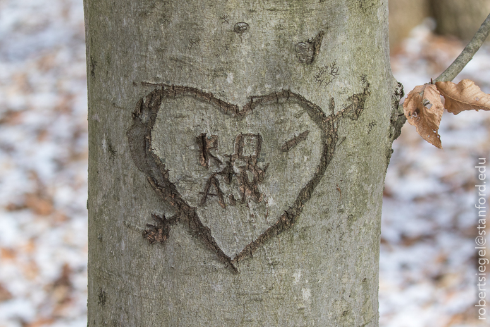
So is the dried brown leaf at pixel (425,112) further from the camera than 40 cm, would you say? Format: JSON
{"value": true}
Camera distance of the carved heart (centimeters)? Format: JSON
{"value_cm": 64.6}
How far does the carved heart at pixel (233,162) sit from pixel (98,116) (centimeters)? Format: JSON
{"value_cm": 16.0}
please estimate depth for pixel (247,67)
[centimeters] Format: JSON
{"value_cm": 63.4}
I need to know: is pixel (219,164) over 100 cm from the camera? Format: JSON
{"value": false}
